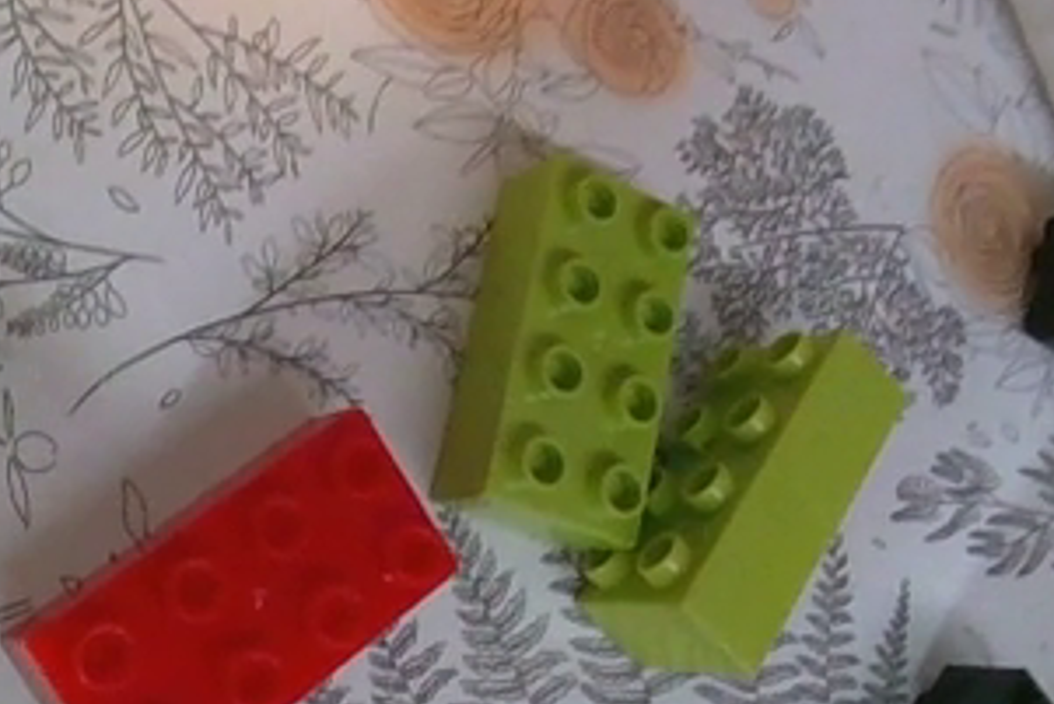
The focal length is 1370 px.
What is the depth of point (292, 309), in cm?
23.6
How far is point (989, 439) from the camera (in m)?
0.302
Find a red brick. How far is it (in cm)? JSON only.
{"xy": [232, 604], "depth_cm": 20.0}
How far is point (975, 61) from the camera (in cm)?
32.3
